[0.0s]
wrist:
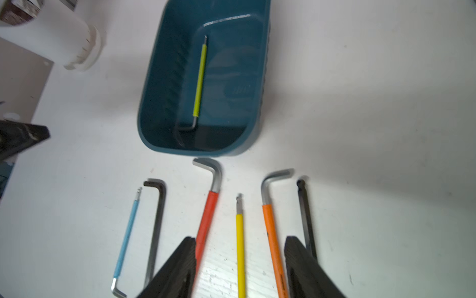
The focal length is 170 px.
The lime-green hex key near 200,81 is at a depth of 27.7 centimetres.
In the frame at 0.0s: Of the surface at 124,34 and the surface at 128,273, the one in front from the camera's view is the surface at 128,273.
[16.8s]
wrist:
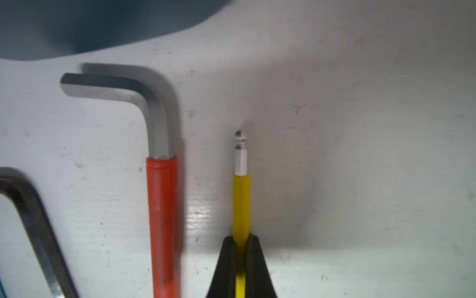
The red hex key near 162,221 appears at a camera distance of 7.7 centimetres.
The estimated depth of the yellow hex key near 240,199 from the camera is 8.0 centimetres.
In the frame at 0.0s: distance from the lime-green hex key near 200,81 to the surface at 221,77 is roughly 3.5 centimetres
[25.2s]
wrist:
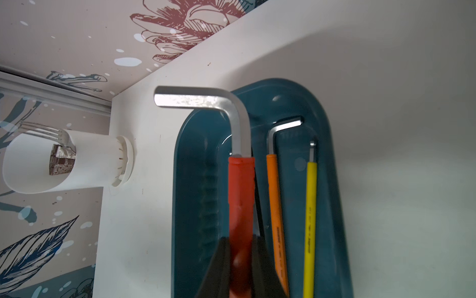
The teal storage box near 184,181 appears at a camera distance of 19.8 centimetres.
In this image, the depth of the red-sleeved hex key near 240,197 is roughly 7.7 centimetres.
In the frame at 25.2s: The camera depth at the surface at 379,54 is 15.2 centimetres.
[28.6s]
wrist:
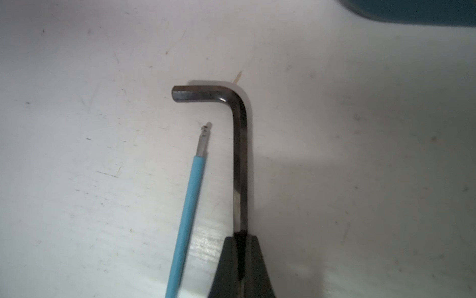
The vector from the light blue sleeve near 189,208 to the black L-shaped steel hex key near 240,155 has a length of 3.7 centimetres.
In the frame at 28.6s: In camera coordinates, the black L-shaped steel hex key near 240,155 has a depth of 8.6 centimetres.
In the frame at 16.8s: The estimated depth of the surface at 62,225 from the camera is 9.1 centimetres.
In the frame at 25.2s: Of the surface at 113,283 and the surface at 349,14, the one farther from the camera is the surface at 113,283.
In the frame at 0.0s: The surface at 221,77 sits 27.5 centimetres from the camera.
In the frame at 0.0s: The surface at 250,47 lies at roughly 26.8 centimetres from the camera.
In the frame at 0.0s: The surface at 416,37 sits 20.3 centimetres from the camera.
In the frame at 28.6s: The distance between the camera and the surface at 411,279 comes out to 7.6 centimetres.
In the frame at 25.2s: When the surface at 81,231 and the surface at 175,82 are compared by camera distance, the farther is the surface at 81,231.
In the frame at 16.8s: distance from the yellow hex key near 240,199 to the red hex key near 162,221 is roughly 3.6 centimetres
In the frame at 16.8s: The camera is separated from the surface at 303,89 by 7.1 centimetres.
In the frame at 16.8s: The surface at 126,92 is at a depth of 6.9 centimetres.
